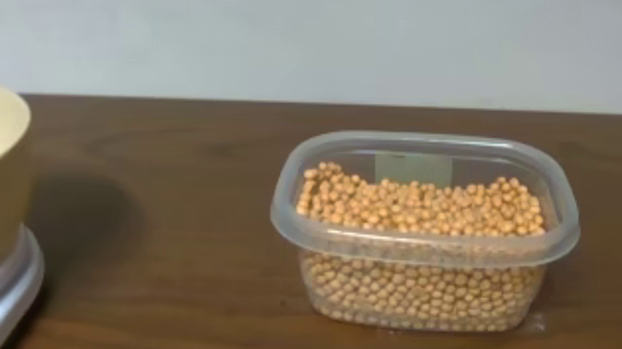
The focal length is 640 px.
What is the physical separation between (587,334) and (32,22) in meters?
0.544

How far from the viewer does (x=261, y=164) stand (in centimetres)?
51.8

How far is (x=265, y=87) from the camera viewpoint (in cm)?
62.4

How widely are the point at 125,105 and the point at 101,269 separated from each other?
25.8 cm

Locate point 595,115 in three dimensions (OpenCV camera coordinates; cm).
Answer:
(27.3, -5.7, 59.4)

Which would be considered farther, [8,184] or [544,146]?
[544,146]

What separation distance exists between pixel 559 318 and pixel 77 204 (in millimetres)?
336

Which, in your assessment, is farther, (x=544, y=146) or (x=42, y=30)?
(x=42, y=30)

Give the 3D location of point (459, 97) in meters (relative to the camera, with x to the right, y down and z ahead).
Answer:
(0.143, -0.074, 0.608)

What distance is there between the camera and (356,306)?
1.124 feet

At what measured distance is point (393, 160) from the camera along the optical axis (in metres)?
0.392

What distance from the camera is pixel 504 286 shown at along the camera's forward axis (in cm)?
31.1

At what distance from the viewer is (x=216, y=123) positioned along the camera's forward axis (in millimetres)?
588

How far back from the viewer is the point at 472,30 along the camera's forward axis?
575 millimetres

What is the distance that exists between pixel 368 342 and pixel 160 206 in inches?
7.81

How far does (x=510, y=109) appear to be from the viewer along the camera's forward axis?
1.991 ft

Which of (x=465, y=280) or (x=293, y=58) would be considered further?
(x=293, y=58)

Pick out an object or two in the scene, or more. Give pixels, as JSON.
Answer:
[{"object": "tan-yellow beans", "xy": [421, 221]}, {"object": "clear plastic tub", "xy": [423, 286]}]
